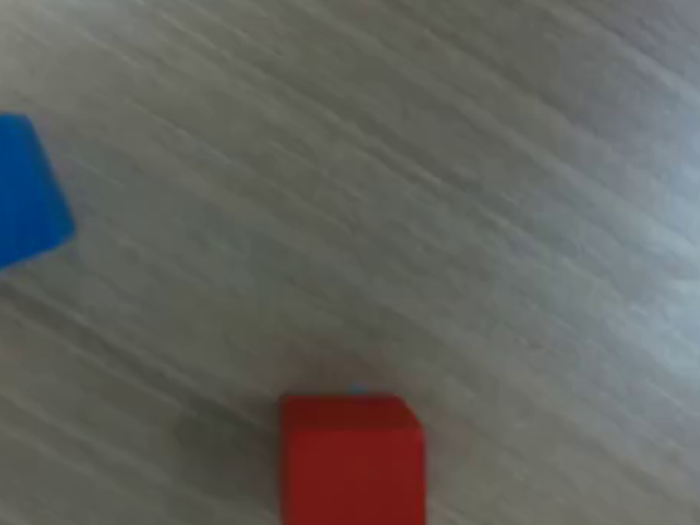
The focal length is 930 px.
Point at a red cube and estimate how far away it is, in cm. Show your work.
Pixel: (354, 490)
Endpoints: (282, 479), (424, 479)
Size in pixels = 424 − 282 = 142 px
Actual size ≈ 2.6 cm
Distance from the camera = focal length × actual size / size in pixels = 930 × 2.6 / 142 = 17.0 cm
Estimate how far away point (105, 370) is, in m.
0.19
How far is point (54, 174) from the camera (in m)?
0.19
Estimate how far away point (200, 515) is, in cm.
19.9
